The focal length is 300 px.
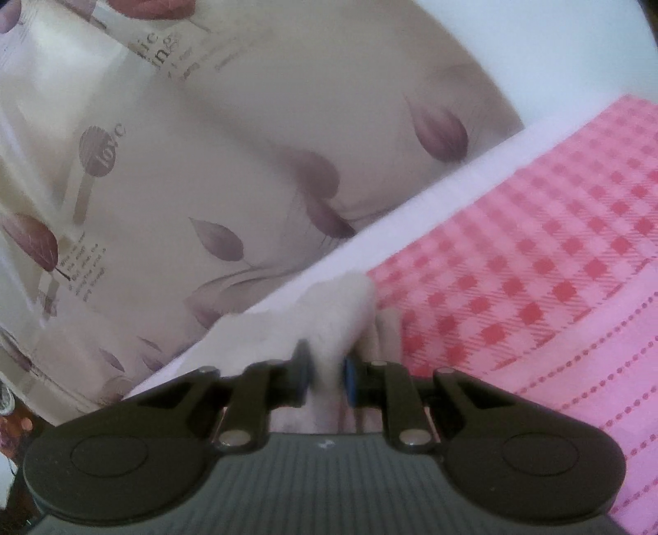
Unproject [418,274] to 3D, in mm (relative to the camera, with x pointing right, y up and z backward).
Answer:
(77, -6, -246)

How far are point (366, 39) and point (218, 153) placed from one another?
21.0 centimetres

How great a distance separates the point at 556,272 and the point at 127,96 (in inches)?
18.06

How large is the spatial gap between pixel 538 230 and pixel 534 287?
51mm

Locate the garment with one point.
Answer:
(329, 312)

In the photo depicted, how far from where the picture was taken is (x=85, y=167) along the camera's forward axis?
12.45 inches

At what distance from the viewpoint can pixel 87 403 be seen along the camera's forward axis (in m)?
0.620

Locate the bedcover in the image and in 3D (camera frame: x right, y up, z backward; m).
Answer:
[534, 268], at (0.137, -0.001, -0.165)

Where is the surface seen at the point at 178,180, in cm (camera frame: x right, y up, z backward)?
(-18.8, 10.9, -34.2)

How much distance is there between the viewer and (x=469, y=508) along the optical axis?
33 mm

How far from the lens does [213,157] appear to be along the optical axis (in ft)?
1.073

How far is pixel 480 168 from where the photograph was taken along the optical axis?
0.925 ft

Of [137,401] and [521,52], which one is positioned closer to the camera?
[137,401]

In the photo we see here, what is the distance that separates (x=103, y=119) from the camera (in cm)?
28.1

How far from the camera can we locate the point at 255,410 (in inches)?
2.55

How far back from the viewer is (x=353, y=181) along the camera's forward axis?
0.313 m

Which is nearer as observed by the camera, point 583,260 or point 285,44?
point 583,260

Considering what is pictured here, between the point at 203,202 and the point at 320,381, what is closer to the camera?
the point at 320,381

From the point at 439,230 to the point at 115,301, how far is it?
519mm
